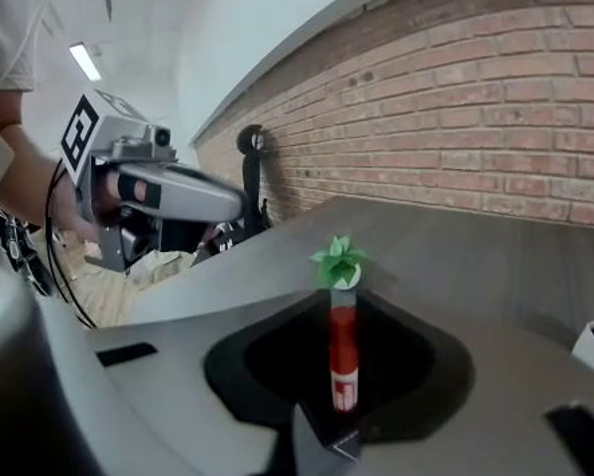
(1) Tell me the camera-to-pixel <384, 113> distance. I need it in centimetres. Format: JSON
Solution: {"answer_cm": 52.3}
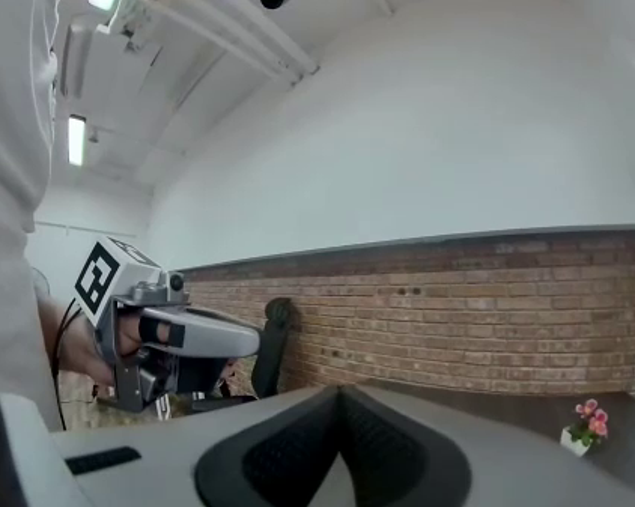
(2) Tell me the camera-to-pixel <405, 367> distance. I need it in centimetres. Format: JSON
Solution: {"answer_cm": 94.9}
